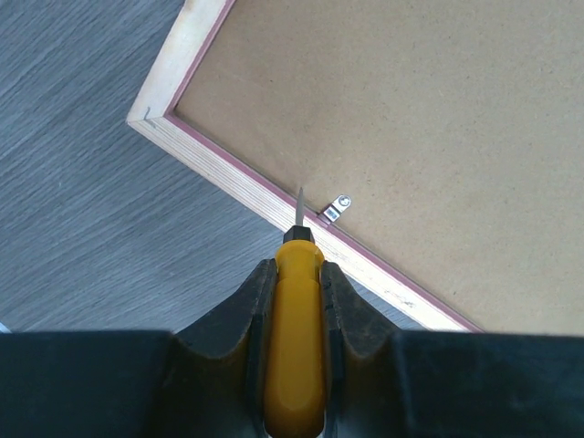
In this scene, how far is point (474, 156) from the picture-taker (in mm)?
197

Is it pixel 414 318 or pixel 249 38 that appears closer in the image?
pixel 249 38

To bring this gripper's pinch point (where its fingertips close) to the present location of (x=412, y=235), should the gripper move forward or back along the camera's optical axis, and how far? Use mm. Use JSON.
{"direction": "forward", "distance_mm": 70}

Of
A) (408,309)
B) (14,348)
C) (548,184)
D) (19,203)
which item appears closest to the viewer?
(14,348)

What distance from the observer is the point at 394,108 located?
19.2cm

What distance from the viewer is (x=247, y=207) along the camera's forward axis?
8.50 inches

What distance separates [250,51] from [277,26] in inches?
0.69

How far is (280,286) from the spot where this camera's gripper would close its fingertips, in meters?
0.04

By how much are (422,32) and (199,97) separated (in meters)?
0.11

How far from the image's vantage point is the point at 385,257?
22.7 centimetres

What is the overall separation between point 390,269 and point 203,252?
11.4 centimetres

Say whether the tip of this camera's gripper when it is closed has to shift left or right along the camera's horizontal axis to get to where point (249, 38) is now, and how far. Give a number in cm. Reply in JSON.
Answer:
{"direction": "left", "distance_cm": 2.2}

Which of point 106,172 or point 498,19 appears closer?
point 498,19

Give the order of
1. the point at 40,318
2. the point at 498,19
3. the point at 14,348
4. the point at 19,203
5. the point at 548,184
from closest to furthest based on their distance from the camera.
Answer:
the point at 14,348
the point at 498,19
the point at 548,184
the point at 19,203
the point at 40,318

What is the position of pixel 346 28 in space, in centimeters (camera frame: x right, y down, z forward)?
(2.5, -8.7, 18.0)

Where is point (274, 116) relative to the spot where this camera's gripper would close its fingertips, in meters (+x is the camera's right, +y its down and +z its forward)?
(-0.011, -0.071, 0.052)

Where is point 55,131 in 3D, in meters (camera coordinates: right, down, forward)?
(-0.133, -0.049, 0.224)

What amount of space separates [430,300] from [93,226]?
21.0 cm

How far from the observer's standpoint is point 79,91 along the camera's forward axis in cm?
21.3

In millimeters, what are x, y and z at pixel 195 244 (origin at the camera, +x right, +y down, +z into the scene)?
(-59, 16, 245)

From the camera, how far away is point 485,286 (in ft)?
0.74

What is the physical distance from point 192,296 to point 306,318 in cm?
17.7

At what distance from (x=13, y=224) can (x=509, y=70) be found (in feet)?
0.97

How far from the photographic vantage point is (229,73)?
0.20 meters

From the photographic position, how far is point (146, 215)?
24.1 cm

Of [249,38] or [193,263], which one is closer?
[249,38]

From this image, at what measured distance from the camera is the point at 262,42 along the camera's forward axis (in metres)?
0.19
